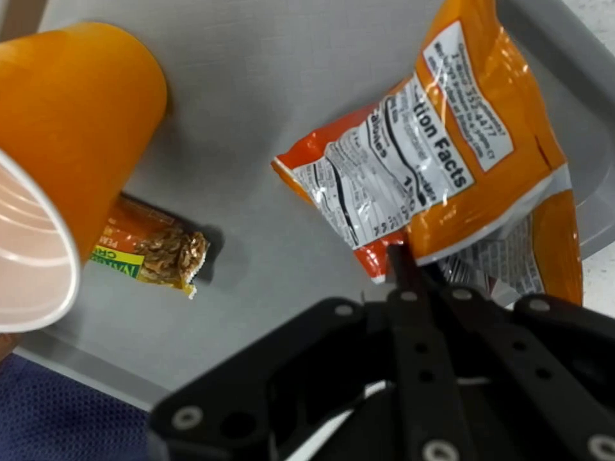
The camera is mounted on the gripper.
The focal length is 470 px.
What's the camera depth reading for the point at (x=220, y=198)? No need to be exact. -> 27 cm
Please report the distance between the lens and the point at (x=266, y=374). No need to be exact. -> 10 cm
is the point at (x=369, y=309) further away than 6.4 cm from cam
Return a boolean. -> true
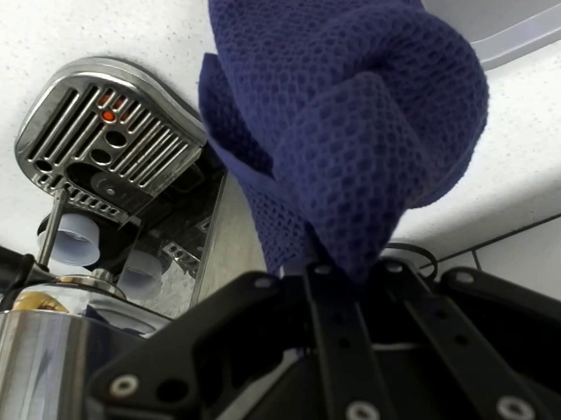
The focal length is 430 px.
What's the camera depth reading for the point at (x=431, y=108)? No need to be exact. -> 16 cm
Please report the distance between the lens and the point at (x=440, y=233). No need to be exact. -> 53 cm
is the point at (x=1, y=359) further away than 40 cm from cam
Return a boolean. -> false
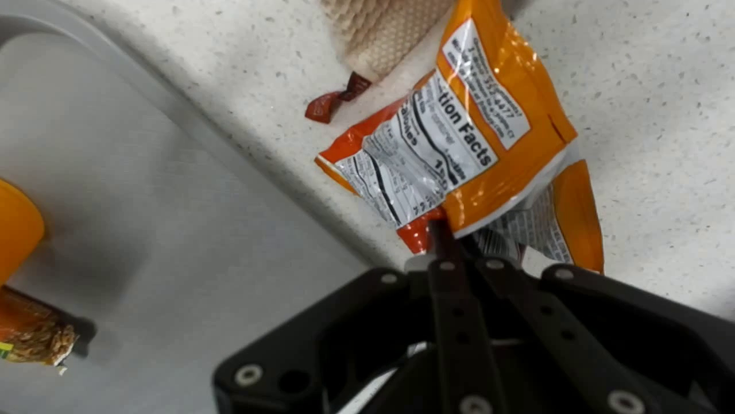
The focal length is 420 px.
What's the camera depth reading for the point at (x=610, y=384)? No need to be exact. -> 7 cm
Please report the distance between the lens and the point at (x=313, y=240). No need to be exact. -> 25 cm
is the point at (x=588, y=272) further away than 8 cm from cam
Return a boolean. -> true
